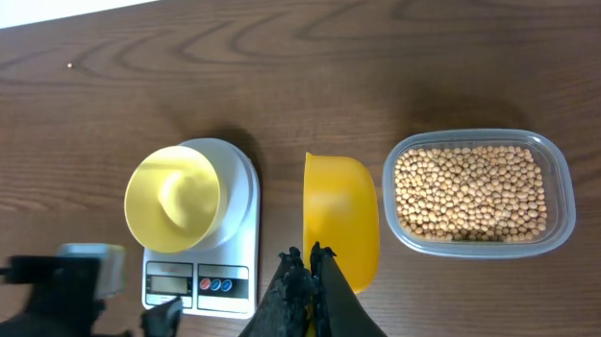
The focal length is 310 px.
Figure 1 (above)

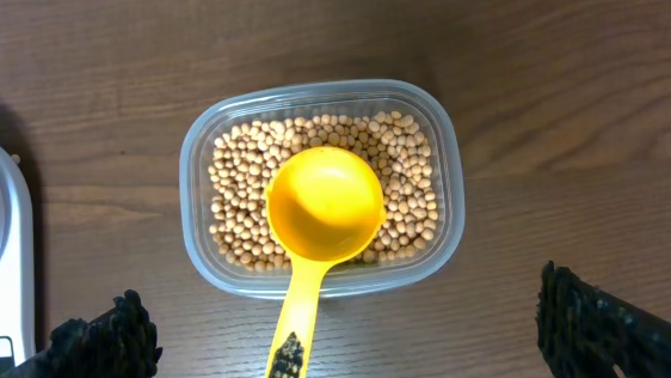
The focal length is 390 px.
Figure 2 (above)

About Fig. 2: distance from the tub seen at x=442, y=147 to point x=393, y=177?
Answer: Around 3.6 centimetres.
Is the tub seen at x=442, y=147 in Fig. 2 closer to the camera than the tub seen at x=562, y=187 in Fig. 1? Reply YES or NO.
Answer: YES.
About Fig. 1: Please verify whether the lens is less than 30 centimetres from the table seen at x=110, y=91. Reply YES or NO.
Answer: NO.
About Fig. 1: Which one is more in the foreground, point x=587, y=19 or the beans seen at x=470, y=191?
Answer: The beans seen at x=470, y=191.
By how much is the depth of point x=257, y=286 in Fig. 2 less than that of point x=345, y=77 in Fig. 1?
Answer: 20.4 centimetres.
